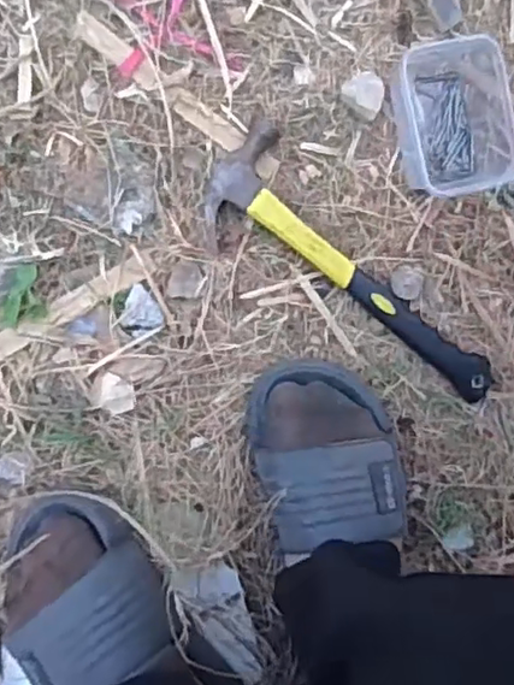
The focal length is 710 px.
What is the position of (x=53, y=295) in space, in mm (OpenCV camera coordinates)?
(-145, -34, 512)

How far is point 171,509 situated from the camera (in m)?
0.523

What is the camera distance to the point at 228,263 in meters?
0.520

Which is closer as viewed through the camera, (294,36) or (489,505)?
(294,36)

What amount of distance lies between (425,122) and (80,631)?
0.442 metres

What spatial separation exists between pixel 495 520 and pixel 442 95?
334mm

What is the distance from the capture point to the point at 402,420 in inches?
21.97

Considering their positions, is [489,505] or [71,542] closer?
[71,542]

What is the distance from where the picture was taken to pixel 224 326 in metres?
0.529

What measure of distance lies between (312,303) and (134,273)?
0.442ft

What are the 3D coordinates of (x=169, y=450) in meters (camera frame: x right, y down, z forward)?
(-0.064, 0.079, 0.530)

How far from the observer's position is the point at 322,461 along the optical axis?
20.50 inches

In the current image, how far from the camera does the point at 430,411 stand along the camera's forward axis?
558 millimetres

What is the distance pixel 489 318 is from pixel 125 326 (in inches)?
11.19

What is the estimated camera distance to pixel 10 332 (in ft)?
1.689

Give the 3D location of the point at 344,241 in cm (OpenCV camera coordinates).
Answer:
(6.7, -7.7, 53.2)

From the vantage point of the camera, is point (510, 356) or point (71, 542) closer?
point (71, 542)

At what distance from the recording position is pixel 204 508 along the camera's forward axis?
532 millimetres

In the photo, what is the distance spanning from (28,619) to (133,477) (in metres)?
0.119

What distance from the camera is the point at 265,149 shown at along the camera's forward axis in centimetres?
50.8

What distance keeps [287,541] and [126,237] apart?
0.807 ft
